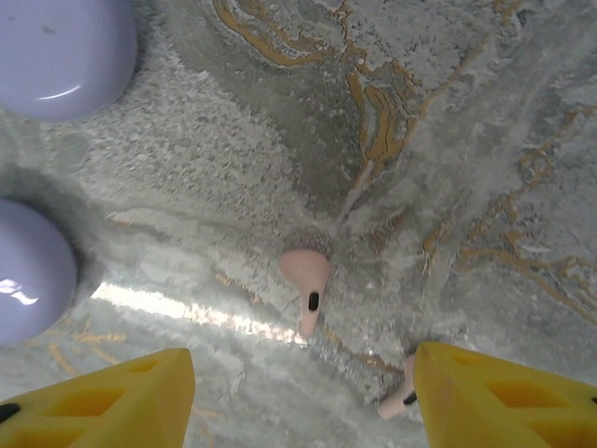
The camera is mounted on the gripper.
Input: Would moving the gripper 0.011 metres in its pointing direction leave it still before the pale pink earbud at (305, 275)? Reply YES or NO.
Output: YES.
